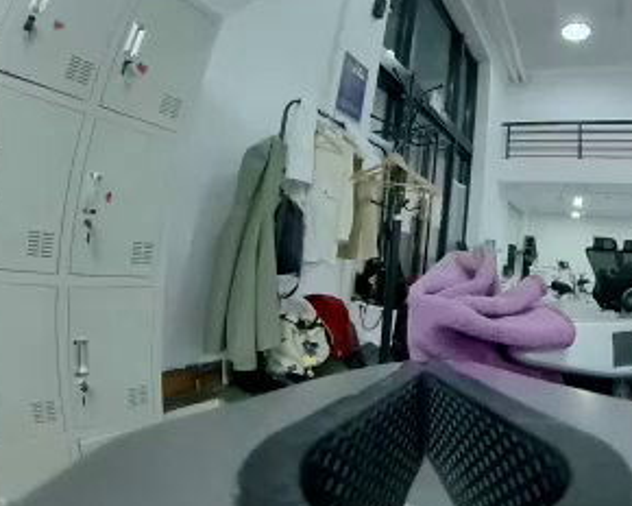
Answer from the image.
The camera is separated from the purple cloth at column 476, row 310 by fifteen centimetres.
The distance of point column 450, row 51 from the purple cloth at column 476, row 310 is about five hundred fifty-five centimetres.
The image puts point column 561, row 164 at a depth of four hundred ninety-two centimetres.
